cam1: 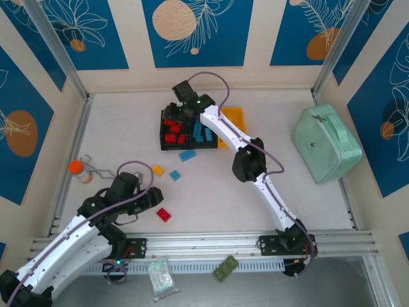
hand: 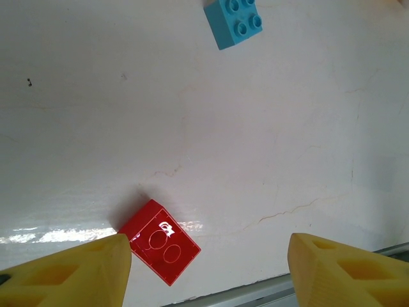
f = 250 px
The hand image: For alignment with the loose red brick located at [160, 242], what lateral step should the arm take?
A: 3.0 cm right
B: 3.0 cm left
B

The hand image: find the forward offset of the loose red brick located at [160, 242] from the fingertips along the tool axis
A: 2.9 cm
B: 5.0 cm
B

